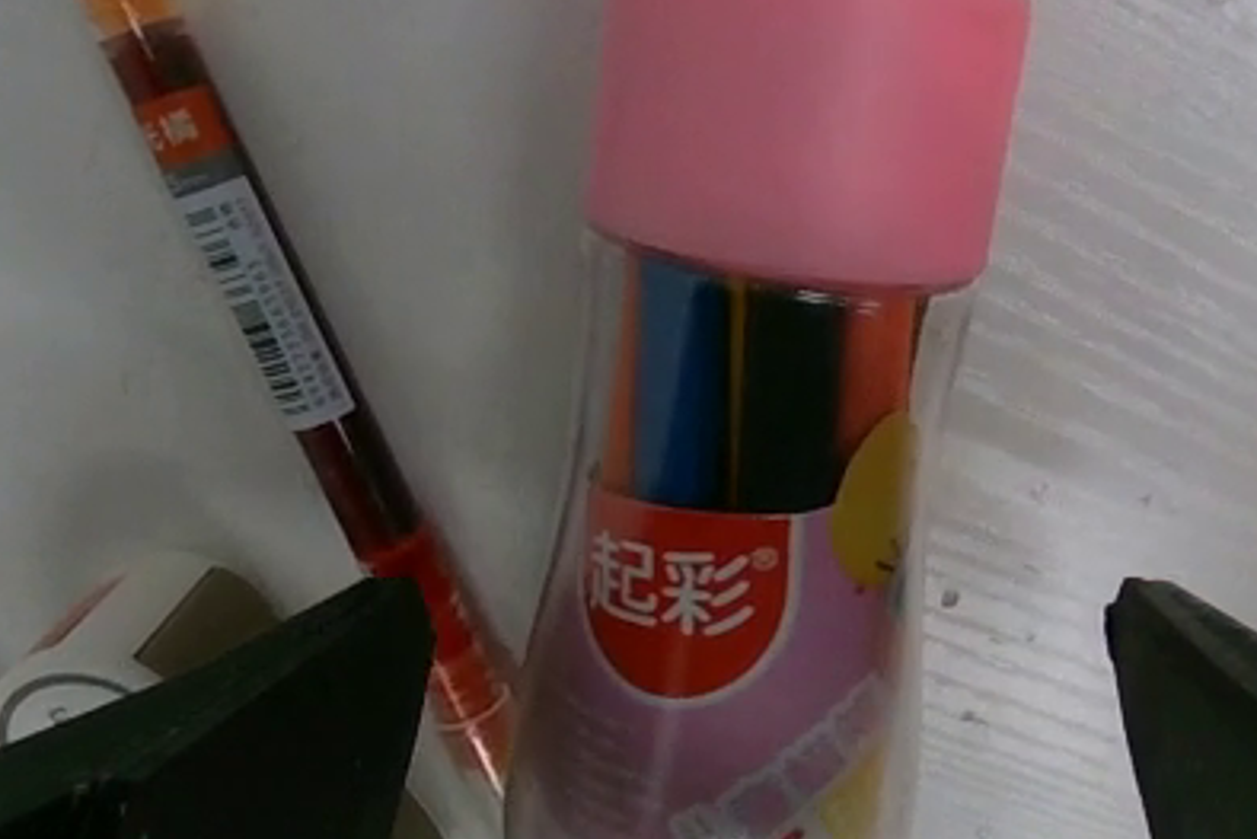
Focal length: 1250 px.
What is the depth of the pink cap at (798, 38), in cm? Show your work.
Actual size ~ 3.9 cm
Edges: (607, 15), (1019, 66)
Size in pixels = sqrt((1019 - 607)**2 + (66 - 15)**2) = 415 px
Depth = focal length * actual size / size in pixels = 1250 * 3.9 / 415 = 11.7 cm
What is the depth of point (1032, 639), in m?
0.175
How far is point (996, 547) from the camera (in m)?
0.170
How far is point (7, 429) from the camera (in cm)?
15.7
